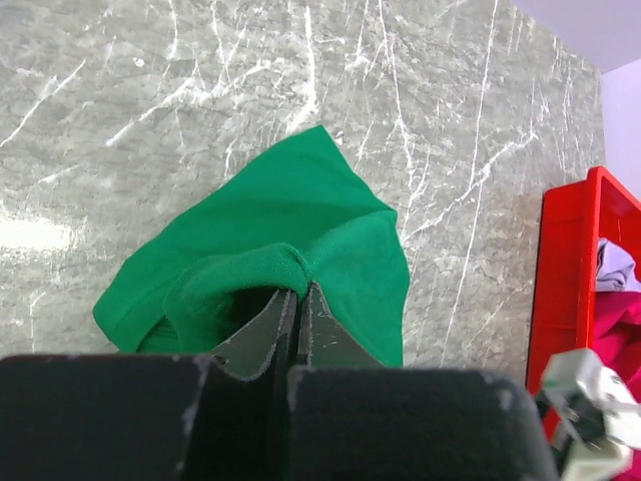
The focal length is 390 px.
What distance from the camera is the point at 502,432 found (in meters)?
0.030

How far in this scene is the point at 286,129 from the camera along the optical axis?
34.0cm

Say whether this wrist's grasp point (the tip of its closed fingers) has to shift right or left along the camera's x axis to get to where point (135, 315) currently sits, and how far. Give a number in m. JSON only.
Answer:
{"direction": "left", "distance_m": 0.110}

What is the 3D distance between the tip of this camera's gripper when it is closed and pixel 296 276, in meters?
0.011

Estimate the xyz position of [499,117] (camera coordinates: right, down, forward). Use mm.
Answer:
(243, -169, 525)

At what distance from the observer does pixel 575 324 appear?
462 mm

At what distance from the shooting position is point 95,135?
25.7 centimetres

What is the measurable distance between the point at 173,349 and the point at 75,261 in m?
0.083

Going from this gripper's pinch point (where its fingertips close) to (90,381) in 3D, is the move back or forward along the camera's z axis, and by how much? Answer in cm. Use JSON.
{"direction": "back", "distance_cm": 11.7}

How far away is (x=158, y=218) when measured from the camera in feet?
0.901

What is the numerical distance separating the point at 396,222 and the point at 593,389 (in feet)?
0.731

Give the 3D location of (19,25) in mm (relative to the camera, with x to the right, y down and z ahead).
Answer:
(-185, -134, 240)

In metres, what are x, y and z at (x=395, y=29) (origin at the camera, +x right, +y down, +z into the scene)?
(0.084, -0.234, 0.427)

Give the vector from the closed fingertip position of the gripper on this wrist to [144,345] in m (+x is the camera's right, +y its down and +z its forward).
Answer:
(-0.105, 0.047, 0.099)

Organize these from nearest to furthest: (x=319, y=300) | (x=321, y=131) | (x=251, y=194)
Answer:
(x=319, y=300) < (x=251, y=194) < (x=321, y=131)

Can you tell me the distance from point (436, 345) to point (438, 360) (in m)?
0.016

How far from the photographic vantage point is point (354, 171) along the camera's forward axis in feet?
1.235

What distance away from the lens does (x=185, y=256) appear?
0.882 feet

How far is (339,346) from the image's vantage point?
0.281 ft

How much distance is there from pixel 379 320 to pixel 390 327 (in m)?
0.017

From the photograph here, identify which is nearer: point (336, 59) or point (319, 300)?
point (319, 300)

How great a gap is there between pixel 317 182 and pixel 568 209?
38.5 centimetres

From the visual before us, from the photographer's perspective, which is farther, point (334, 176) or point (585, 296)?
point (585, 296)

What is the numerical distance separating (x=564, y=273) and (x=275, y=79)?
0.425 meters

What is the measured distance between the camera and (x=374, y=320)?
35.0 centimetres

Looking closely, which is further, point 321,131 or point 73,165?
point 321,131

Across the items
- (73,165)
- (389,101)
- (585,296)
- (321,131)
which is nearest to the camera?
(73,165)
